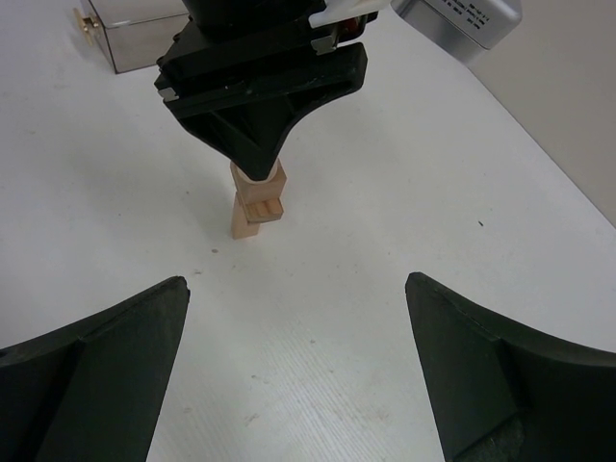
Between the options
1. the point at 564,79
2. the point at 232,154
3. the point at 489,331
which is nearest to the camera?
the point at 489,331

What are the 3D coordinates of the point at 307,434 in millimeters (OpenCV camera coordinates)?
(-2, 175, 330)

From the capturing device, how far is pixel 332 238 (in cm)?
41.5

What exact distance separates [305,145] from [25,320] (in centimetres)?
32.5

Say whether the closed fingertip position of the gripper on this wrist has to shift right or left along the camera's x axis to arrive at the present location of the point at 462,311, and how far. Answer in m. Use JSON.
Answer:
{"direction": "right", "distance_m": 0.046}

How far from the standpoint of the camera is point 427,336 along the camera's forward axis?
124mm

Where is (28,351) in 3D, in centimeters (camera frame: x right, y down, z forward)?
(-5.8, 2.4, 7.8)

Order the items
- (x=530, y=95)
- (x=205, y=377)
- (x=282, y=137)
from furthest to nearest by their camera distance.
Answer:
(x=530, y=95)
(x=205, y=377)
(x=282, y=137)

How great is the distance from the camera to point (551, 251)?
48.4cm

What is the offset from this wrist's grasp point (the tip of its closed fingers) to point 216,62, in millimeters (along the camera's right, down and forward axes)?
(-36, -95, 18)

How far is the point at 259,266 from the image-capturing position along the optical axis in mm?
382

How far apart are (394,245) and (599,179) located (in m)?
0.33

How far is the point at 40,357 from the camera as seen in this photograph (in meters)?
0.07

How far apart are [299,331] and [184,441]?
5.22 inches

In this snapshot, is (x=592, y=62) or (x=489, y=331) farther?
(x=592, y=62)

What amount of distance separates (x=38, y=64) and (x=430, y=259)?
1.598 ft

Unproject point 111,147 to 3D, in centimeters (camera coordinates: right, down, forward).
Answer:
(-20.7, -9.0, 39.4)

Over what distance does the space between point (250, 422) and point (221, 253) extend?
15.6cm

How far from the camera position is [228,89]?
0.568ft

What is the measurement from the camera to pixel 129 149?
39.8 centimetres

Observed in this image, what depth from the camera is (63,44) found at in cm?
43.1

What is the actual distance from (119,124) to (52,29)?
0.15 meters

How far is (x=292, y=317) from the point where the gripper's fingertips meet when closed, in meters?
0.23

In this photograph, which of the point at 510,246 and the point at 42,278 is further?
the point at 510,246

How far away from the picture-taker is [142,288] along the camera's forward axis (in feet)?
1.14

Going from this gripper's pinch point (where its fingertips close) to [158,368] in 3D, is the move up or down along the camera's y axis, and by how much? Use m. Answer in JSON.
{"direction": "down", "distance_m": 0.024}

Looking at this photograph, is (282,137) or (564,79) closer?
(282,137)
